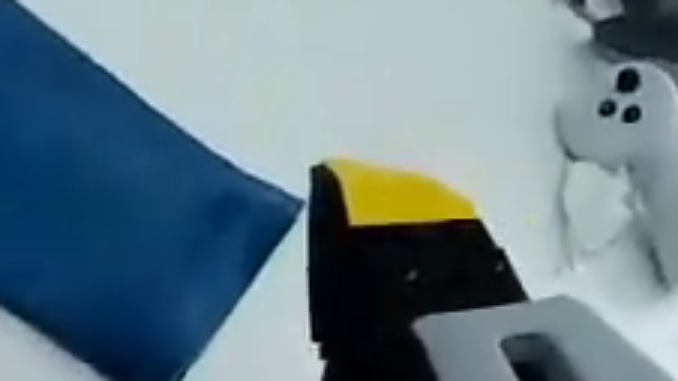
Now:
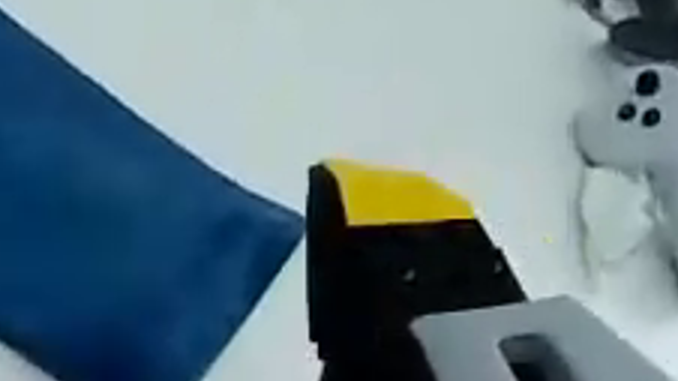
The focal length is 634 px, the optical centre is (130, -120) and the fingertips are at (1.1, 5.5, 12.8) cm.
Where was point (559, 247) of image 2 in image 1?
[541, 233]
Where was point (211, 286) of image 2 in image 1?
[210, 262]
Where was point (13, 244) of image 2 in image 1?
[21, 224]
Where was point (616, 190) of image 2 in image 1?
[597, 183]
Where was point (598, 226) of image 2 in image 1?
[579, 217]
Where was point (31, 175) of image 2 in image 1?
[37, 157]
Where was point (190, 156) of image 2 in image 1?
[191, 139]
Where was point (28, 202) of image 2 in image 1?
[35, 183]
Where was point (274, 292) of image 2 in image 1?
[270, 268]
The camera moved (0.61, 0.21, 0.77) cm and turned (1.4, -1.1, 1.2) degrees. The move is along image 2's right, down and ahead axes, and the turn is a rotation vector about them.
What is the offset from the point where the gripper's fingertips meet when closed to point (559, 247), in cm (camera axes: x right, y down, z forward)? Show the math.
Match in image 1: (541, 233)
Lens distortion: too large to triangulate
Depth ~ 17.9 cm
Right of the camera ~ 17.3 cm
Down from the camera ~ 14.8 cm
Offset = (right, down, depth) - fingertips = (17.3, 14.8, 17.9) - (1.1, 5.5, 12.8) = (16.2, 9.3, 5.1) cm
Between the fingers? no
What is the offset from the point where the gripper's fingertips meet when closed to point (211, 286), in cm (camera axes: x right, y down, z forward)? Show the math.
Match in image 1: (210, 262)
Lens distortion: significant, but it mostly cancels in the depth
Corrected for the turn = (210, 262) rotated by (-1.4, 1.1, -1.2) degrees = (232, 283)
Parallax in x = 232 - 211 = 21 px
Pixels from centre = 232 - 130 = 102 px
Depth = (focal length * move right - pixels from centre * move ahead) / parallax = (634 * 0.61 - 102 * 0.77) / 21 = (386.74 - 78.54) / 21 = 308.2 / 21 = 14.7 cm
Right of the camera ~ 2.2 cm
Down from the camera ~ 11.1 cm
Offset = (right, down, depth) - fingertips = (2.2, 11.1, 14.7) - (1.1, 5.5, 12.8) = (1.1, 5.6, 1.9) cm
Between the fingers? no
